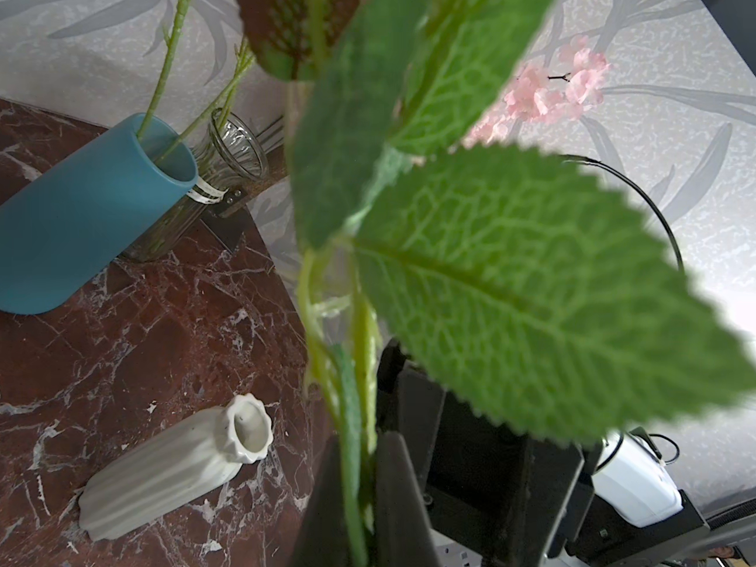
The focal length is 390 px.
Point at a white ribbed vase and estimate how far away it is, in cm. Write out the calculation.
Position in the image: (191, 458)
Endpoints: (79, 522), (267, 415)
Size in pixels = sqrt((267 - 79)**2 + (522 - 415)**2) = 216 px
True size ~ 18.6 cm
Distance = focal length * true size / size in pixels = 390 * 18.6 / 216 = 33.6 cm
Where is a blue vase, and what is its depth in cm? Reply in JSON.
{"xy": [43, 244], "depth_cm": 33.7}
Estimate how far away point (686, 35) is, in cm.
70.3
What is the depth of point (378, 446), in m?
0.085
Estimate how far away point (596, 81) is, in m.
0.528
